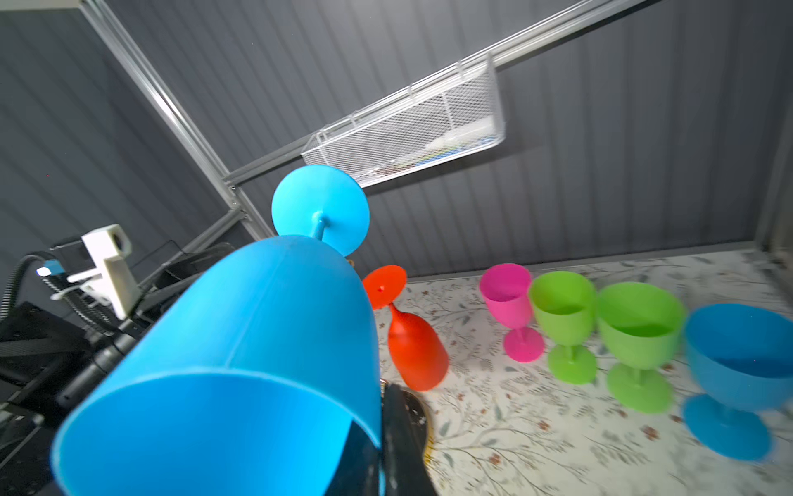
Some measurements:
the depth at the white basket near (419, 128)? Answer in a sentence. In this image, the depth of the white basket near (419, 128) is roughly 520 millimeters.
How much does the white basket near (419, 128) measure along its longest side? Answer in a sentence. The physical length of the white basket near (419, 128) comes to roughly 390 millimeters.
